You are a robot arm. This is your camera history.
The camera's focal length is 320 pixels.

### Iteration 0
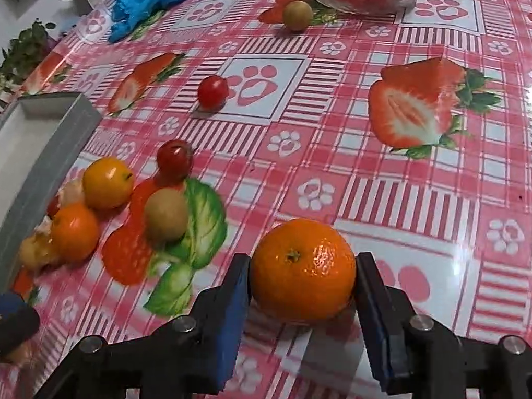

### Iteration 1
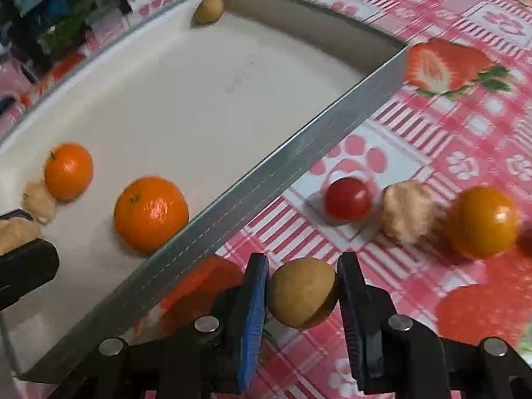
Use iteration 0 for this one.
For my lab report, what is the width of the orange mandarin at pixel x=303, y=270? It's about 3.6 centimeters across.
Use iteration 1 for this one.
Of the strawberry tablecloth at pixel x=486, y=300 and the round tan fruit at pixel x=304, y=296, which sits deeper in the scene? Probably the strawberry tablecloth.
